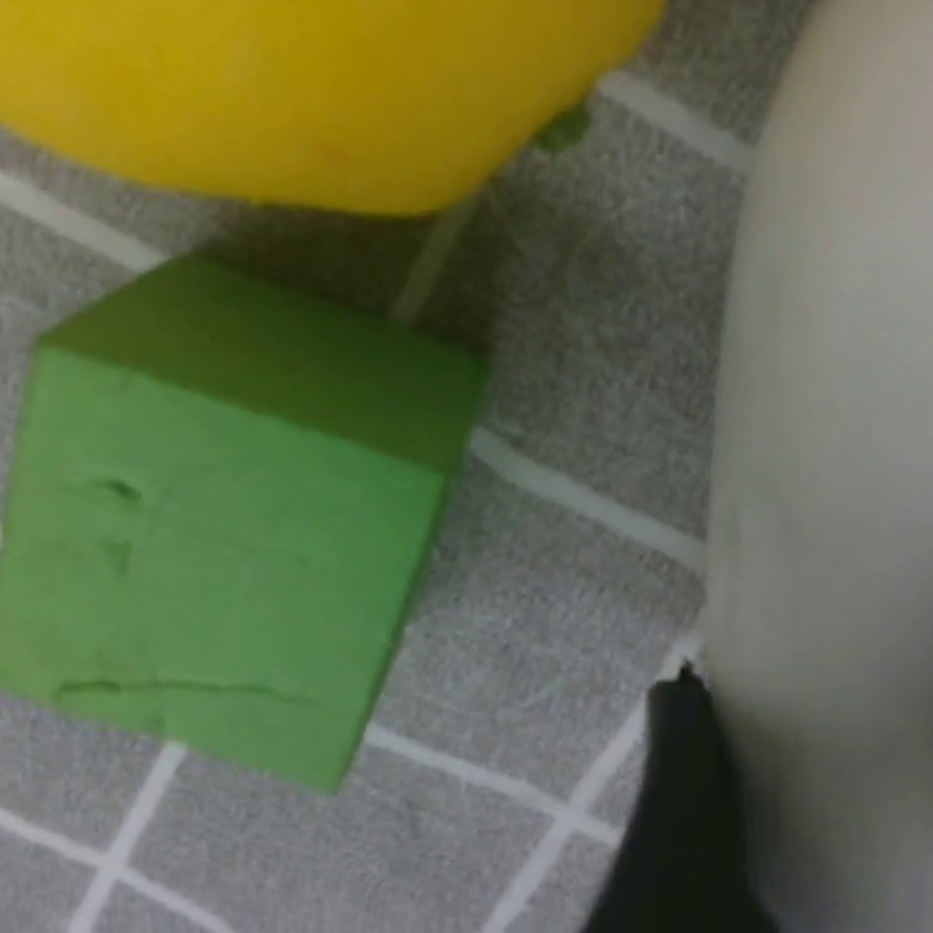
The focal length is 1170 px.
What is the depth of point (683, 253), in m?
0.12
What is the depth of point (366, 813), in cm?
15.3
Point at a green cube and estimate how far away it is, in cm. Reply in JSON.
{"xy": [248, 419], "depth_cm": 9.8}
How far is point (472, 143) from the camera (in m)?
0.09
